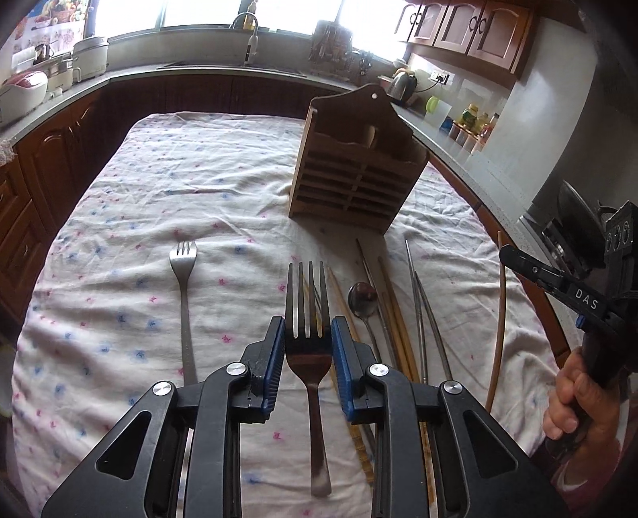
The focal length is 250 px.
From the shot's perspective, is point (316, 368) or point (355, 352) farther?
point (316, 368)

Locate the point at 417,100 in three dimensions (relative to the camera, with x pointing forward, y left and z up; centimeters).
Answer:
(141.9, -72.3, 113.9)

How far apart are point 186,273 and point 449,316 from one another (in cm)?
30.7

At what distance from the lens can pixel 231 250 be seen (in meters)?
0.249

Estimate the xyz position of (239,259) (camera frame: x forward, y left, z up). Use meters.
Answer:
(0.247, 0.081, -0.001)

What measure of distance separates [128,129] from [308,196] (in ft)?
4.412

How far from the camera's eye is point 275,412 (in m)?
0.161

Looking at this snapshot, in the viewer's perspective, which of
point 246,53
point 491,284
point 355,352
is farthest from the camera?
point 246,53

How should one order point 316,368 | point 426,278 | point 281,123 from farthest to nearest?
point 281,123
point 426,278
point 316,368

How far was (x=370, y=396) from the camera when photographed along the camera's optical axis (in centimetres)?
6.9

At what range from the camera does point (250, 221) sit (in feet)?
0.939

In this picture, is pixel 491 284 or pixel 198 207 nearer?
pixel 198 207

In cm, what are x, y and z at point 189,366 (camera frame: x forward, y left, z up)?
(16.2, 10.1, -8.5)

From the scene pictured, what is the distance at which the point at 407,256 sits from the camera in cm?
33.3

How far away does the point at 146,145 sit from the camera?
35.0 centimetres

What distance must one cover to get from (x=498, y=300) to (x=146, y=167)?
0.617 metres

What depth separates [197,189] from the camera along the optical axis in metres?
0.297

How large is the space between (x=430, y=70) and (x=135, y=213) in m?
2.014

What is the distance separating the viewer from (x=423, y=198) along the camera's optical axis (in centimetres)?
48.0

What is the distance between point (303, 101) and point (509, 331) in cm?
128.1

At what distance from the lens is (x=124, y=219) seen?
0.230 metres

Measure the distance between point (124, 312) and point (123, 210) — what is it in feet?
0.496
